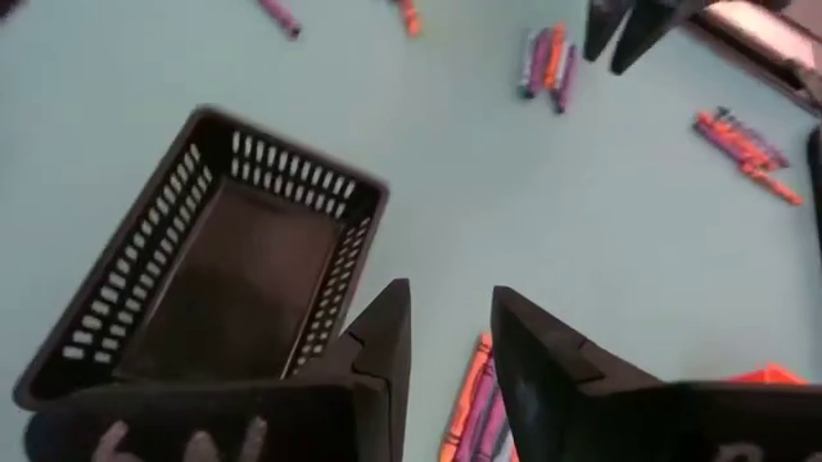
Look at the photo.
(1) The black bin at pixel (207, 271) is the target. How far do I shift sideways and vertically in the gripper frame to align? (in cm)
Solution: left by 13.5 cm; down by 5.2 cm
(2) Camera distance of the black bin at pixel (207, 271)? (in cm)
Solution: 24.6 cm
